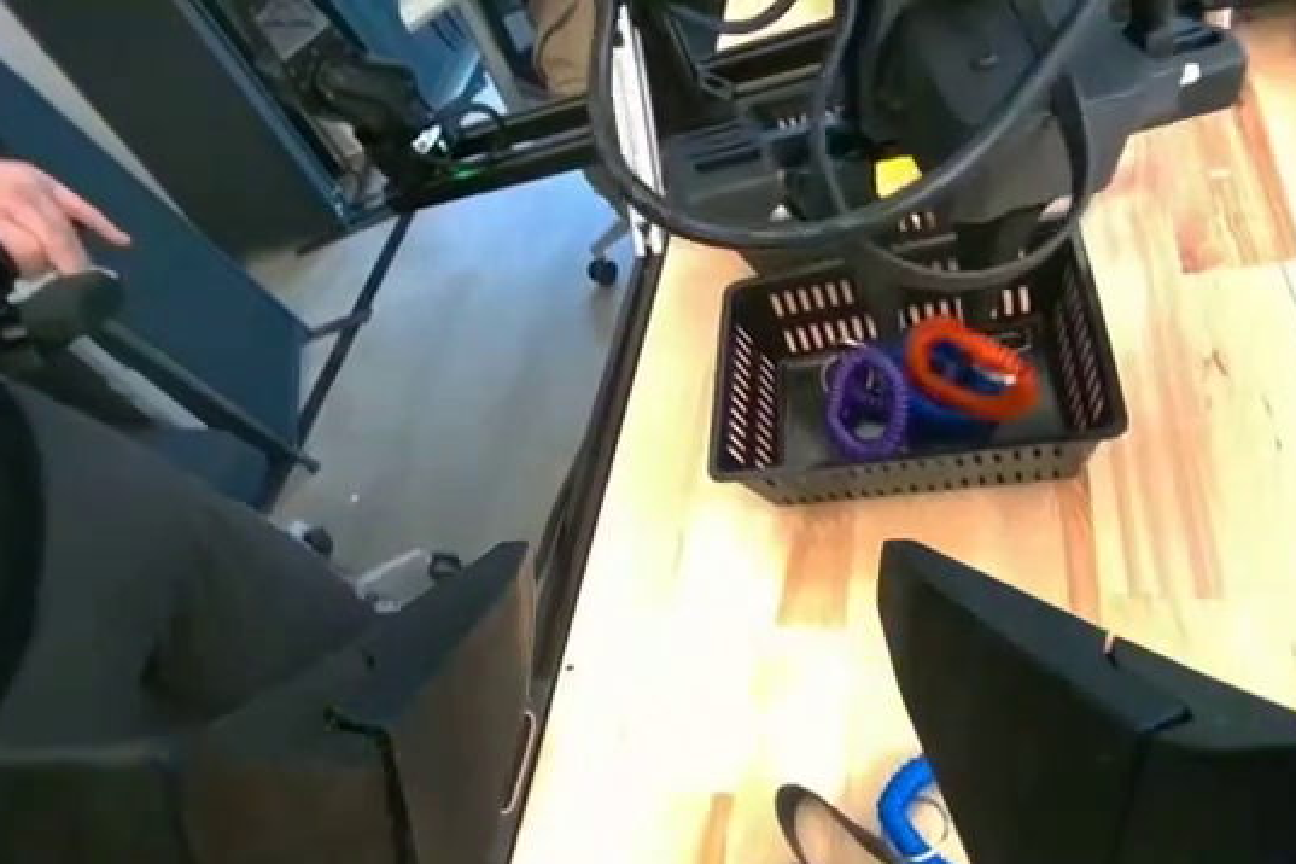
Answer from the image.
Can you tell how far the orange coil is from the camera? [metres]
Answer:
0.337 m.
From the image, estimate how long the orange coil really is. [metres]
Answer:
0.061 m.
